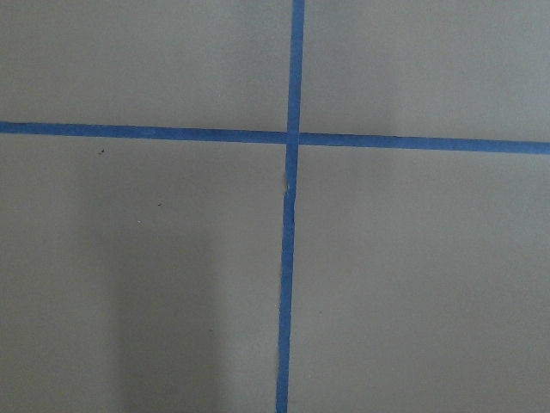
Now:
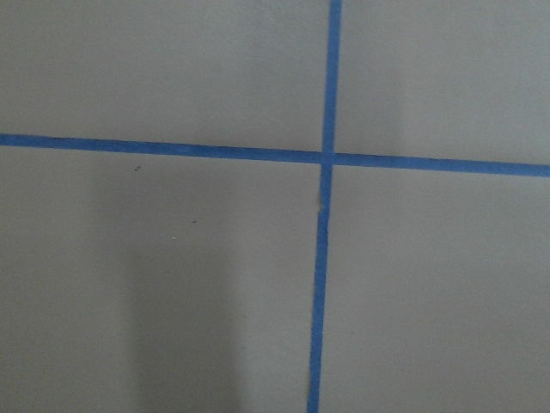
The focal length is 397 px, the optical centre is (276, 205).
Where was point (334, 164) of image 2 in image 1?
[300, 144]
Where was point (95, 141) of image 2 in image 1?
[60, 124]
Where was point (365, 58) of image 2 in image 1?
[329, 38]
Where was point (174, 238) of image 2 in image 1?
[140, 221]
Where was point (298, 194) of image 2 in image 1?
[264, 175]
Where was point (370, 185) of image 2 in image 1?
[336, 165]
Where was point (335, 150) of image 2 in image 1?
[300, 129]
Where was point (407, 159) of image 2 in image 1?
[372, 139]
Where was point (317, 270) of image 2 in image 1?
[284, 251]
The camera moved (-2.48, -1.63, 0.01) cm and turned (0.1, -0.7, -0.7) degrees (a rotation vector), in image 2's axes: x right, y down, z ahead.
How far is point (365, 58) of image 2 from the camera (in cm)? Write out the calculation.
In image 1: (329, 38)
Lens distortion: small
Without the rotation = (329, 38) rotated by (-0.1, 0.7, 0.7) degrees = (336, 39)
Shift in x = 336 − 365 = -29 px
Pixels from centre = 336 − 276 = 60 px
Depth = (focal length × move right − pixels from centre × move ahead) / shift = (397 × (-2.48) − 60 × 0.01) / (-29) = (-984.56 − 0.6) / (-29) = -985.16 / (-29) = 34.0 cm
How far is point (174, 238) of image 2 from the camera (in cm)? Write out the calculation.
In image 1: (140, 221)
Lens distortion: small
Without the rotation = (140, 221) rotated by (-0.1, 0.7, 0.7) degrees = (145, 220)
Shift in x = 145 − 174 = -29 px
Pixels from centre = 145 − 276 = -131 px
Depth = (focal length × move right − pixels from centre × move ahead) / shift = (397 × (-2.48) − (-131) × 0.01) / (-29) = (-984.56 − (-1.31)) / (-29) = -983.25 / (-29) = 33.9 cm
